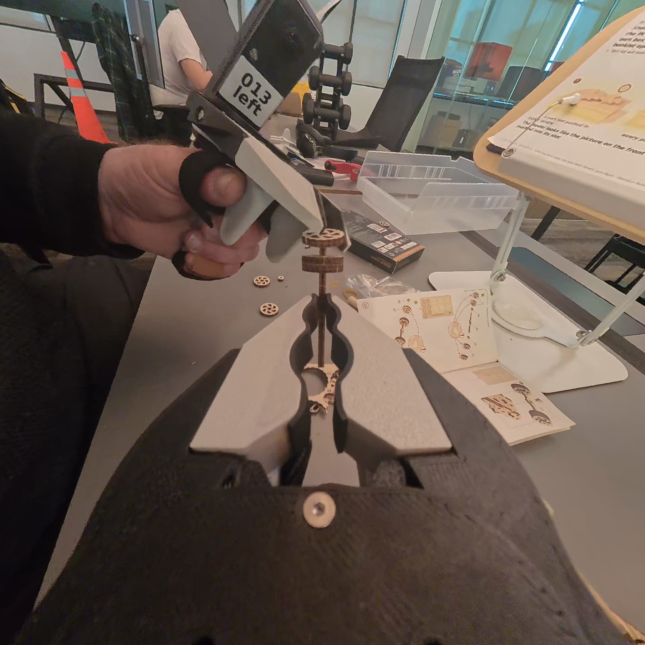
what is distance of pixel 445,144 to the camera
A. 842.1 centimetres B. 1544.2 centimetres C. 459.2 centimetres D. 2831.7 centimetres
C. 459.2 centimetres
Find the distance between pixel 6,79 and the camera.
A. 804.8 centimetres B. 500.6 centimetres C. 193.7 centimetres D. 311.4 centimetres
D. 311.4 centimetres
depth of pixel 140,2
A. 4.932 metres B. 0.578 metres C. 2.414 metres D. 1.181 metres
D. 1.181 metres
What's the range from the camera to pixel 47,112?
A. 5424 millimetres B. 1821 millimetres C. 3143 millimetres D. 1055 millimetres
C. 3143 millimetres
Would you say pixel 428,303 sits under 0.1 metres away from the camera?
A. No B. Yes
A. No
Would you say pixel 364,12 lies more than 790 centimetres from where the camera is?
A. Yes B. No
B. No
